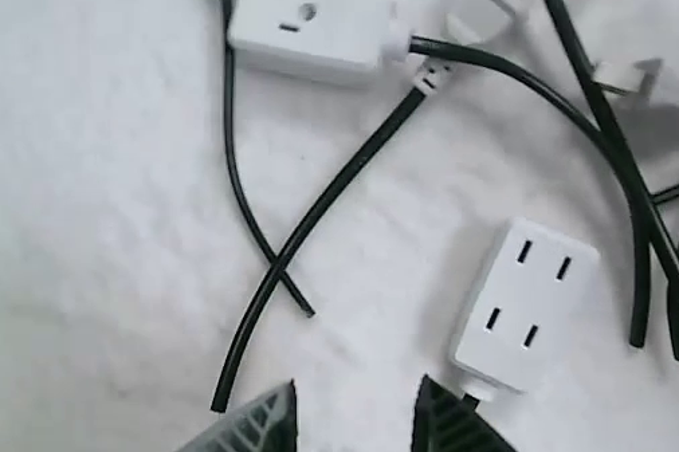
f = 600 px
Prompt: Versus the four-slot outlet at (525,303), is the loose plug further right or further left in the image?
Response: Right

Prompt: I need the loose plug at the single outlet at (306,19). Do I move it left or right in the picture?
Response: Left

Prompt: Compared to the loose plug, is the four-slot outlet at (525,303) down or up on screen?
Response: Down

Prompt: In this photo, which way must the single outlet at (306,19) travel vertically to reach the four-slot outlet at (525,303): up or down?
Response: Down

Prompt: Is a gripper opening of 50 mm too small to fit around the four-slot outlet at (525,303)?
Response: No

